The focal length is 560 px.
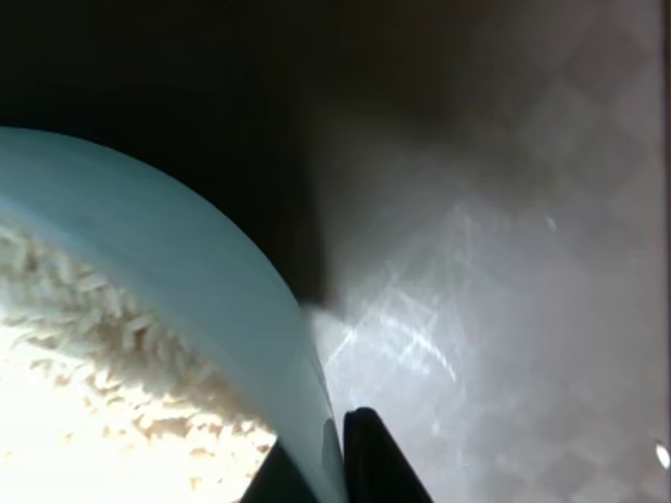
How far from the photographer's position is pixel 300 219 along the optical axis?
0.10 m

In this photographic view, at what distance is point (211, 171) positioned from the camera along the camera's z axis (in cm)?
10.0

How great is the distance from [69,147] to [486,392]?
0.323 ft

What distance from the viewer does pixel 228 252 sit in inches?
3.74

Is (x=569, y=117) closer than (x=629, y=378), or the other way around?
(x=569, y=117)

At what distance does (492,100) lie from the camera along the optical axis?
98 mm

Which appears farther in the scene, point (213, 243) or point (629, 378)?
point (629, 378)

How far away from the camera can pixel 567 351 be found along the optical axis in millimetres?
122

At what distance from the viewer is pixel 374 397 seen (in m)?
0.12

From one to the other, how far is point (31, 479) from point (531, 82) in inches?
4.99

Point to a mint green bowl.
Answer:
[146, 223]

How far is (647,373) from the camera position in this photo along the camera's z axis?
0.13m

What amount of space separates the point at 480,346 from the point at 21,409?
0.310 ft

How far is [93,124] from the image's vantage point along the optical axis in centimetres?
9.5

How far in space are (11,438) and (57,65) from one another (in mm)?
75

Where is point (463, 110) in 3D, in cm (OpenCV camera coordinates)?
(2.3, -2.5, 9.8)

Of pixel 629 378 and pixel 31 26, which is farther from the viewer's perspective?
pixel 629 378

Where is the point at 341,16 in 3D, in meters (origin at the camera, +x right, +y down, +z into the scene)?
(0.001, -0.039, 0.090)
